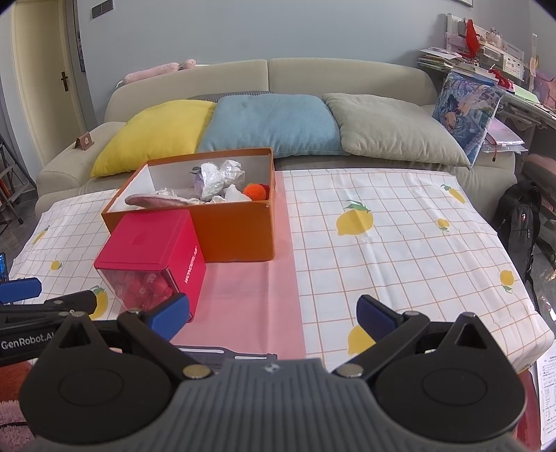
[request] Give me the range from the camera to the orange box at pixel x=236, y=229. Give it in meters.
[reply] 0.384
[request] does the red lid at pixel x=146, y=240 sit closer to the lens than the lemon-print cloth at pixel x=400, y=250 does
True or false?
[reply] true
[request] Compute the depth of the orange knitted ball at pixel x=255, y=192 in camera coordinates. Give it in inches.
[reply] 17.5
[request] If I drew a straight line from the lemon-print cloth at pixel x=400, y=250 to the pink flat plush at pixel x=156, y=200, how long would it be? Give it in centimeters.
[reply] 40.8
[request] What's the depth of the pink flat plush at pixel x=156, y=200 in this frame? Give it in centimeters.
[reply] 34.6
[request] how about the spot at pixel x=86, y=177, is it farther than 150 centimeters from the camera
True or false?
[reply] false
